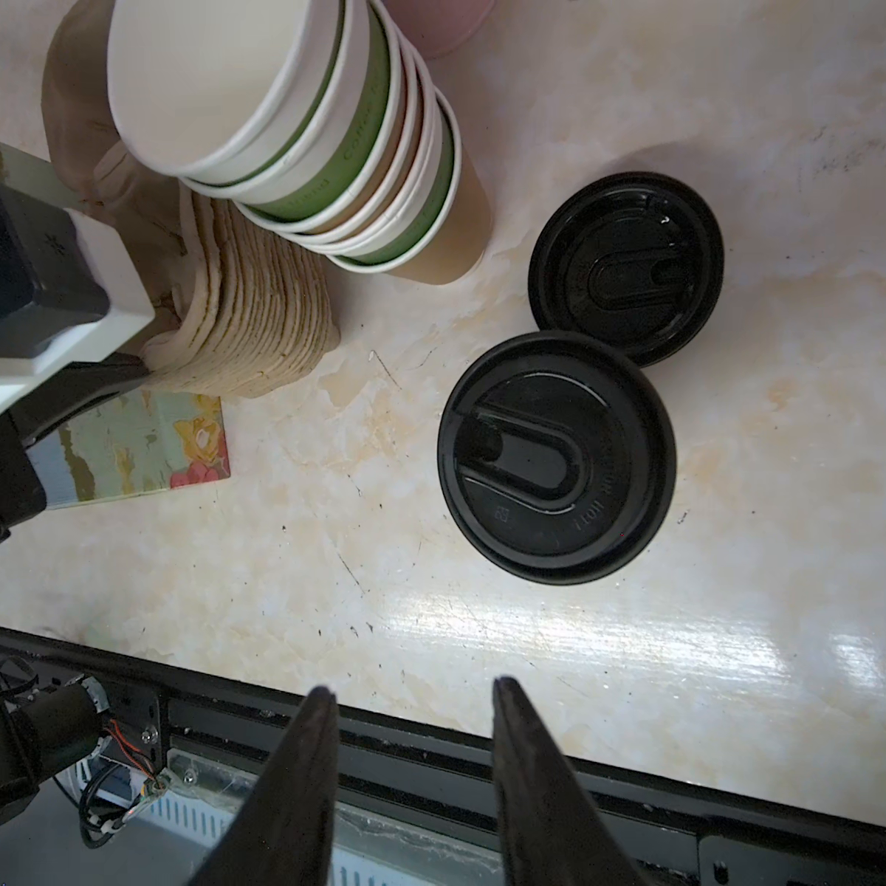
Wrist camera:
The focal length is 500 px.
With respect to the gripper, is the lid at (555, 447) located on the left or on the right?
right
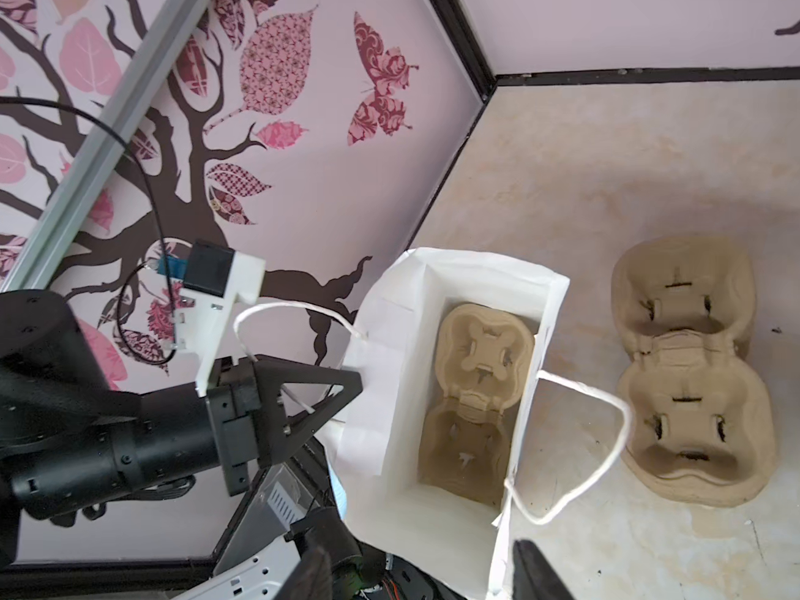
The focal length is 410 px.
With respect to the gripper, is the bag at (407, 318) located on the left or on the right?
left
